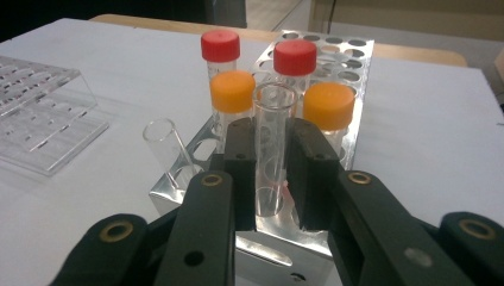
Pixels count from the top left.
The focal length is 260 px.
Assuming the lens faces north, is the orange cap @ (329, 98) east or west of the red cap @ (219, 39)?
east
Which way do you tap the red cap @ (219, 39), right or left in this view, to close the gap between it and the orange cap @ (329, 98)?
right
